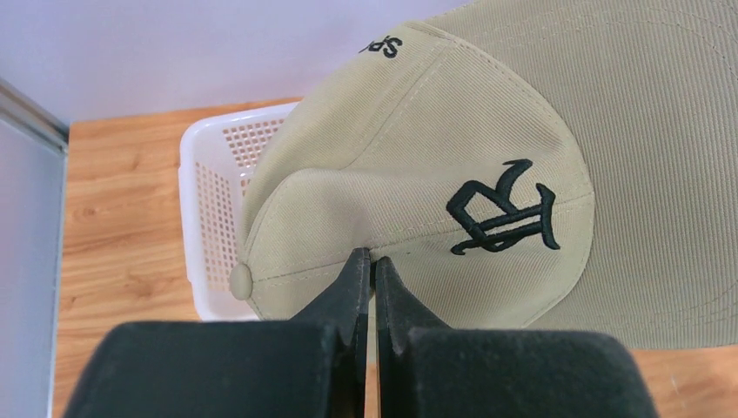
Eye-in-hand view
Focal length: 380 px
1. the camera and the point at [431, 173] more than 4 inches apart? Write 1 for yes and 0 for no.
1
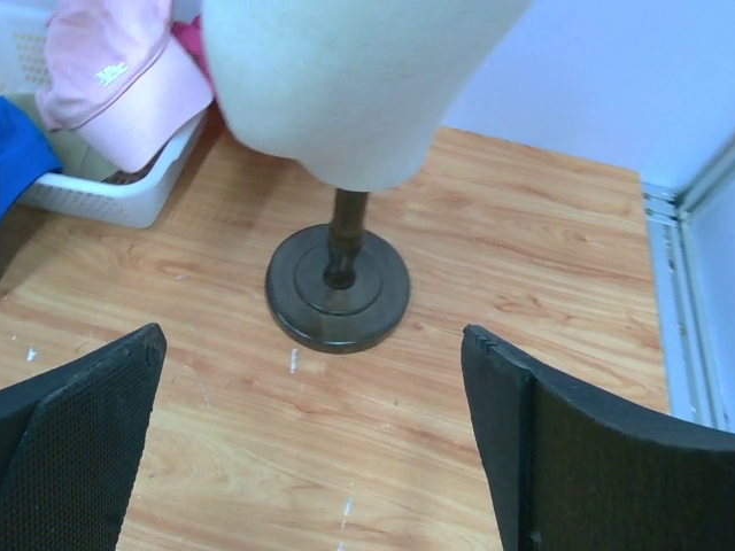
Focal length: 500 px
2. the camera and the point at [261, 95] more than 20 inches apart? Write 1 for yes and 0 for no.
0
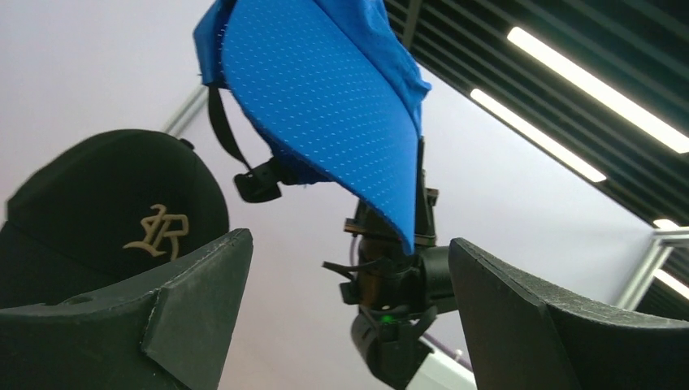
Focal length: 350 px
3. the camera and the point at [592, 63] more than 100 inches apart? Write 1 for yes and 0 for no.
0
